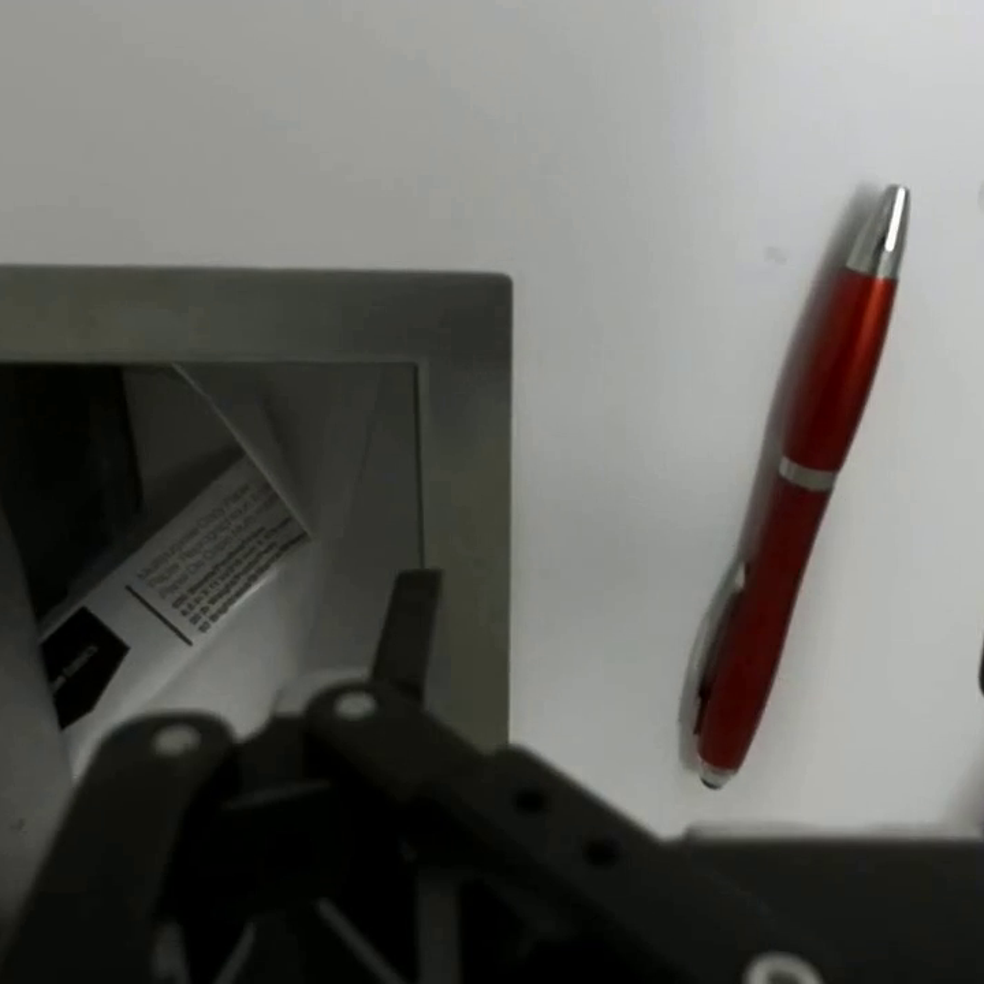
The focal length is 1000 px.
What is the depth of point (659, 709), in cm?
23.4
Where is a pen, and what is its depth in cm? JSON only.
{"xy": [828, 394], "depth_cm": 18.8}
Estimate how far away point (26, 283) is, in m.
0.18
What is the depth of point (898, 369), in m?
0.20
